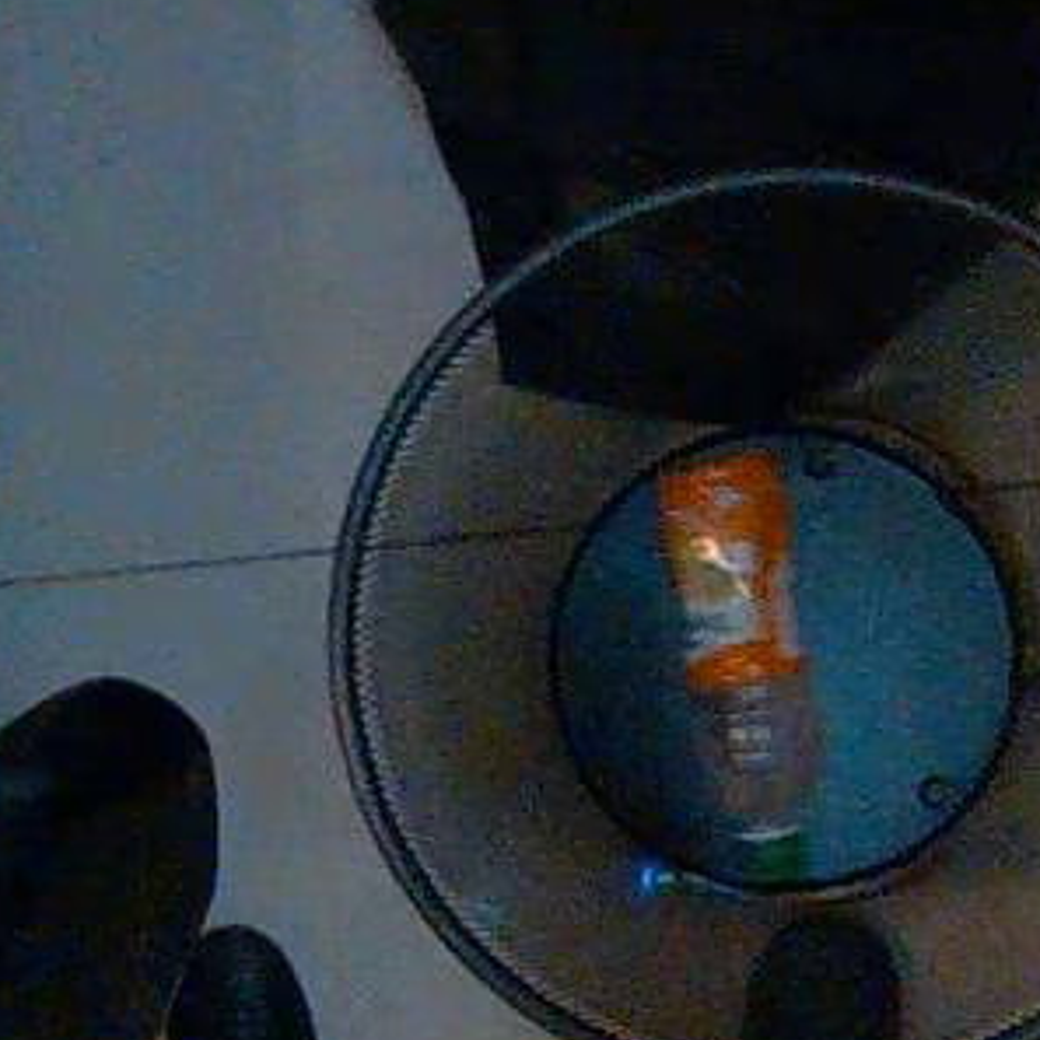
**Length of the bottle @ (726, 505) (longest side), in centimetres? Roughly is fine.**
Roughly 18 cm.

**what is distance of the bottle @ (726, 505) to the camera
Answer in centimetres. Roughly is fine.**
Roughly 59 cm.

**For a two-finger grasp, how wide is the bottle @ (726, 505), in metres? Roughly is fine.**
Roughly 0.05 m.

